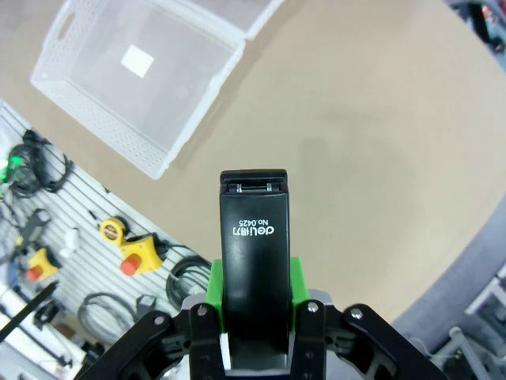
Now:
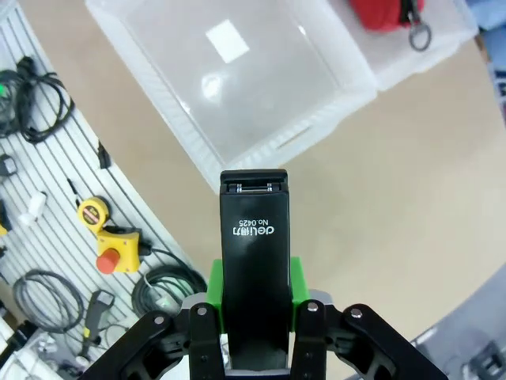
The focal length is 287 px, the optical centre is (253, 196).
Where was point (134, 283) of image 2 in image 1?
[165, 279]
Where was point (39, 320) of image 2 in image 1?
[106, 338]
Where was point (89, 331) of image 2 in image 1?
hidden
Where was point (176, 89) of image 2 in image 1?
[117, 112]
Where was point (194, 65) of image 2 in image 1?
[122, 89]
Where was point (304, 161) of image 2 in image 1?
[232, 126]
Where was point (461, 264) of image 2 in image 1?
[462, 175]
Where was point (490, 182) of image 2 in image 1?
[457, 74]
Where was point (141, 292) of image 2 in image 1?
[171, 286]
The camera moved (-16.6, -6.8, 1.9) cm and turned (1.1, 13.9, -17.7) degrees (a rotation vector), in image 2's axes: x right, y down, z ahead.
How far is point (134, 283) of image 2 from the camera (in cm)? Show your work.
Match in image 1: (165, 279)
Lens distortion: too large to triangulate
Estimated depth ≈ 57.6 cm
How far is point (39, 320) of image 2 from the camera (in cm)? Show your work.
Match in image 1: (106, 338)
Lens distortion: too large to triangulate
Estimated depth ≈ 59.4 cm
